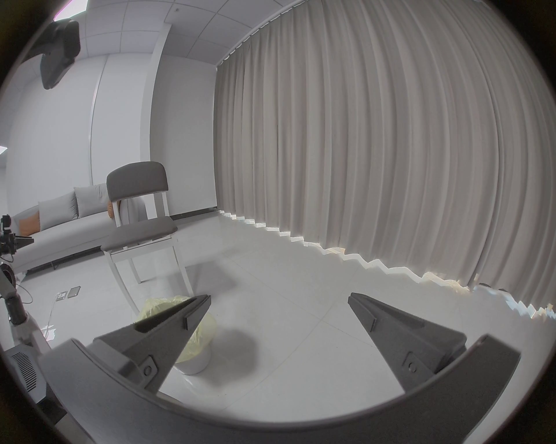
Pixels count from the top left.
<question>Which object has the greater depth, pixel [140, 206] or pixel [210, 161]?</question>
<answer>pixel [210, 161]</answer>
<question>Is pixel [391, 296] located more distant from the camera compared to pixel [185, 206]? (yes/no)</question>
<answer>no</answer>
<question>From this vantage point, how far off is pixel [267, 114]?</question>
<answer>roughly 145 centimeters</answer>
<question>Does pixel [358, 123] fall at a range of less than 47 centimeters from the camera? (yes/no)</question>
<answer>no</answer>
<question>camera to pixel [355, 207] distance pls</question>
<answer>roughly 106 centimeters</answer>
<question>How far from pixel [140, 206] is pixel [210, 161]?</question>
<answer>roughly 140 centimeters</answer>
